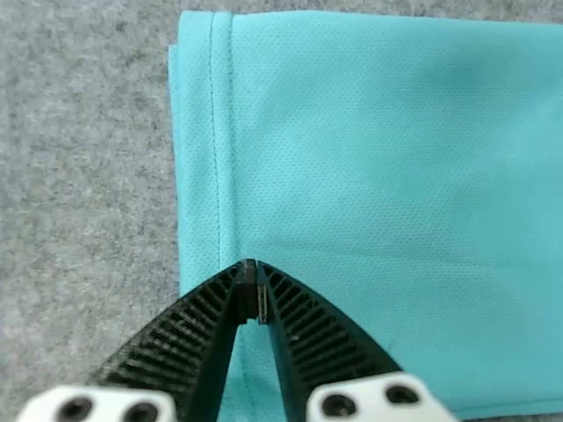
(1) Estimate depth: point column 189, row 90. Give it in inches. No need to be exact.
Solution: 6
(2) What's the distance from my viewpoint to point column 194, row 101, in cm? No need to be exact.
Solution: 15
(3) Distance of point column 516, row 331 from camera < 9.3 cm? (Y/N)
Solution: N
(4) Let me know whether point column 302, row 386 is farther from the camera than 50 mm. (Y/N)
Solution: Y
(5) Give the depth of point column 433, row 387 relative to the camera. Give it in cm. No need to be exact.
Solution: 14
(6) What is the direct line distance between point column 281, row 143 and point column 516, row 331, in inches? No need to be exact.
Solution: 4
